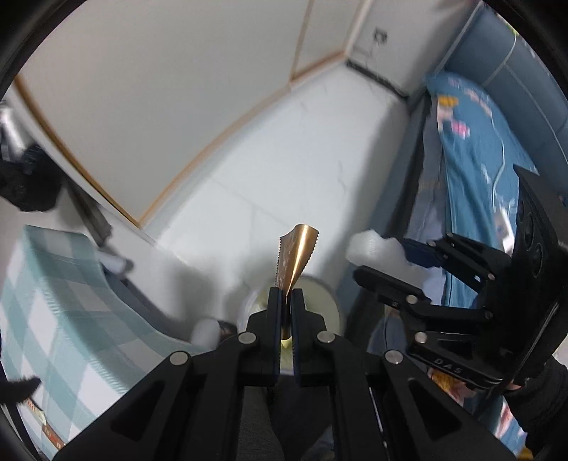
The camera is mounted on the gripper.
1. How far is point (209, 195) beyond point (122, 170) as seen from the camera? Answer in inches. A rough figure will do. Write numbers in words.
Fourteen inches
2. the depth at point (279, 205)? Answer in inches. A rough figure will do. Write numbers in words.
Twenty-nine inches
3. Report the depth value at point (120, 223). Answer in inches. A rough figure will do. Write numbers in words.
Twenty-four inches
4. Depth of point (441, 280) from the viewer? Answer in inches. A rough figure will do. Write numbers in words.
Eleven inches
